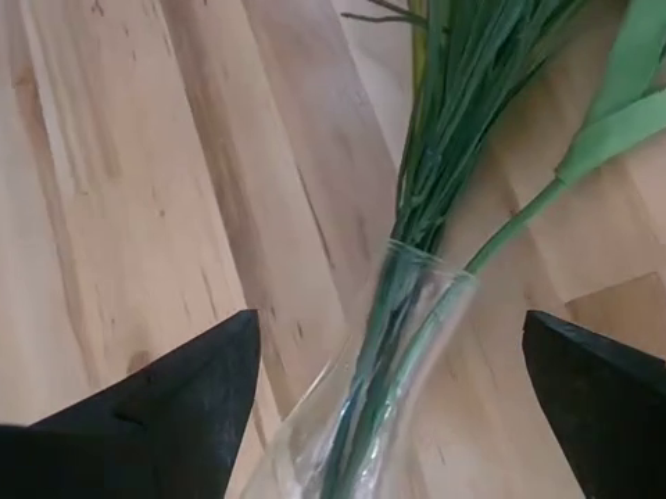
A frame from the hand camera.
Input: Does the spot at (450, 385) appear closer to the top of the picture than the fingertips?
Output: No.
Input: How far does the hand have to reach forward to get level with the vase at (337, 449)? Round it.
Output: 6 cm ahead.
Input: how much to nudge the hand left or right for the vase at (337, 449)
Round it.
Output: That's 2 cm left.
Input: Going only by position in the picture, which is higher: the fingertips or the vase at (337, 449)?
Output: In the picture, the fingertips appear higher than the vase at (337, 449).
